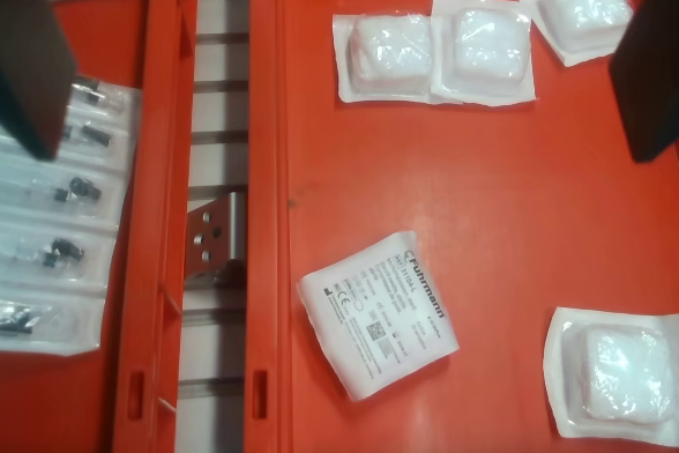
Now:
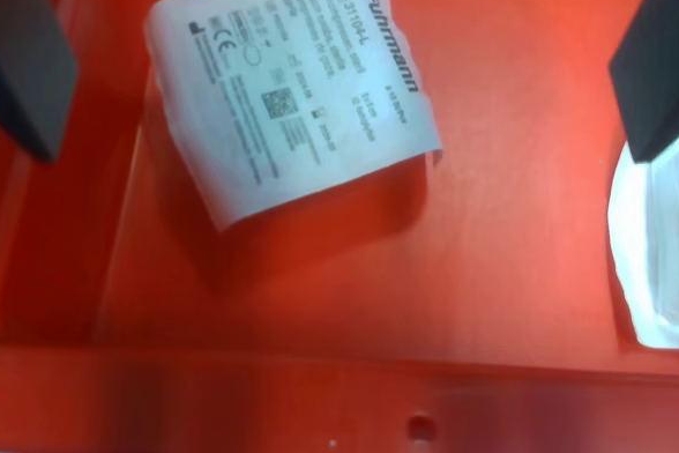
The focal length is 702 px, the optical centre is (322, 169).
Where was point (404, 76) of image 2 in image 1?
[436, 309]
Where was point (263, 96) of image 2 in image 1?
[367, 328]
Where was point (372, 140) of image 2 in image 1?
[424, 348]
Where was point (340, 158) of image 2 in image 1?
[410, 360]
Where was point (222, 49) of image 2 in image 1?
[343, 303]
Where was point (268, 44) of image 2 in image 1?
[366, 297]
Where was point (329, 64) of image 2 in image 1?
[397, 305]
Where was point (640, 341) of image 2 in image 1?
[561, 435]
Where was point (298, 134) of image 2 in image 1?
[387, 348]
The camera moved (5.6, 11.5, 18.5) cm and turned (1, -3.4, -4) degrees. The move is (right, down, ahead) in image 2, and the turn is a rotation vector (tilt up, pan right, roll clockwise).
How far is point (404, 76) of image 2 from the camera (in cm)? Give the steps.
Same point in image 1: (436, 309)
Lens distortion: small
With the camera's turn undone = (436, 309) rotated by (-1, 3.4, 4) degrees = (469, 333)
Shift in y = 333 − 76 = 257 px
Pixels from centre = 333 − 169 = 164 px
Depth = (focal length × move down − pixels from centre × move ahead) / shift = (702 × 11.5 − 164 × 18.5) / 257 = (8073 − 3034) / 257 = 5039 / 257 = 19.6 cm
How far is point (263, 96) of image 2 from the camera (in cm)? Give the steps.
Same point in image 1: (367, 328)
Lens distortion: small
With the camera's turn undone = (367, 328) rotated by (-1, 3.4, 4) degrees = (398, 346)
Shift in y = 346 − 96 = 250 px
Pixels from centre = 346 − 169 = 177 px
Depth = (focal length × move down − pixels from centre × move ahead) / shift = (702 × 11.5 − 177 × 18.5) / 250 = (8073 − 3274.5) / 250 = 4798.5 / 250 = 19.2 cm
